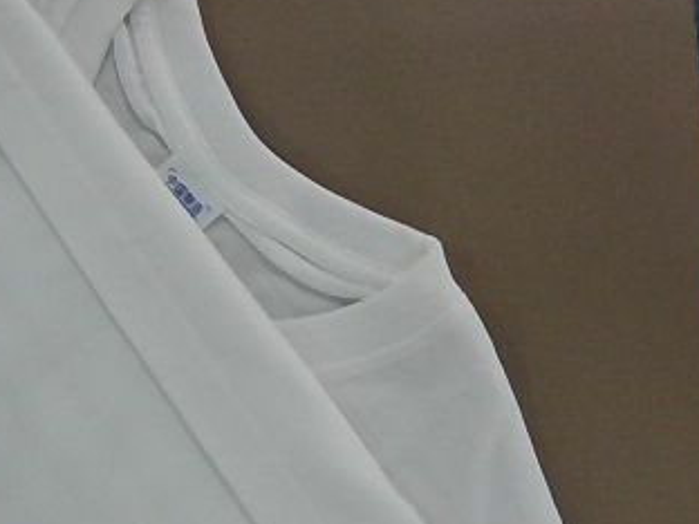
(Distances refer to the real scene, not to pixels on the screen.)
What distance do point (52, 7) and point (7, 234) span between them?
9.0 cm

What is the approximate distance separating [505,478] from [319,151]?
0.465ft

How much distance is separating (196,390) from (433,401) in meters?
0.09

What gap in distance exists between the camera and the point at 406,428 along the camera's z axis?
0.40 m

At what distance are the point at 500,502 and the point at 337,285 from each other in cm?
10.1

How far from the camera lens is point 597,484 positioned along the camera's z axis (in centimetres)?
40.4

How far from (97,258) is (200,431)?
0.247 feet

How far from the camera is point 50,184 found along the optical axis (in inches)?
15.33

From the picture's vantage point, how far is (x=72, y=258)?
0.39 meters

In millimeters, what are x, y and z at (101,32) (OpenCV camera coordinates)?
(-96, -89, 394)

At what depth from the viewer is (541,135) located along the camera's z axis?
1.315 ft

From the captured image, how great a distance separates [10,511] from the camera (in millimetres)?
387

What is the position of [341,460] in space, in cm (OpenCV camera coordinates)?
(-0.3, 7.2, 38.8)

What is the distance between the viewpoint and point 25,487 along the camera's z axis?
1.271 feet

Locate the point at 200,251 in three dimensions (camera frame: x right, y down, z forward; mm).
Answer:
(-56, -4, 388)

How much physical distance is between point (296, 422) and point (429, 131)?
4.78 inches

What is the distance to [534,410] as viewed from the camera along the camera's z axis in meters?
0.40

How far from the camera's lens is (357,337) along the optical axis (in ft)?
1.30
